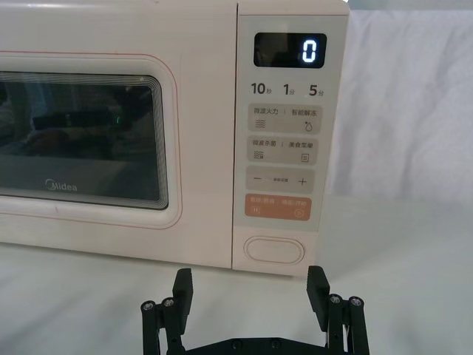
The longest measurement of the button at (268, 249) is around 0.057 m.
